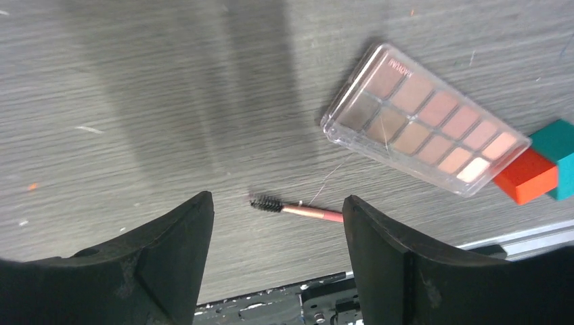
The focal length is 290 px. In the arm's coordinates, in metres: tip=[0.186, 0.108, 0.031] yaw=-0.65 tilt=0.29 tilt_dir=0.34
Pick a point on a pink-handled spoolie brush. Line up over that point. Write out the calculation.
Pink-handled spoolie brush: at (264, 202)
Spot straight below the gripper: (270, 170)
Error right in the picture ≈ -0.005 m
Error up in the picture ≈ -0.024 m
Picture right, in the arm's axes = (cos(yaw), sin(yaw)) = (cos(-0.65), sin(-0.65)) = (0.796, -0.605)
Picture up, in the arm's axes = (-sin(yaw), cos(yaw)) = (0.605, 0.796)
Move = error right × picture right + error up × picture up = -0.005 × (0.796, -0.605) + (-0.024) × (0.605, 0.796) = (-0.018, -0.016) m
Target = tip + move = (0.186, 0.108) + (-0.018, -0.016) = (0.168, 0.092) m
Distance to move = √((-0.018)² + (-0.016)²) = 0.024 m
Lined up to begin with (within 0.02 m)? 0.024 ≥ 0.02, so no
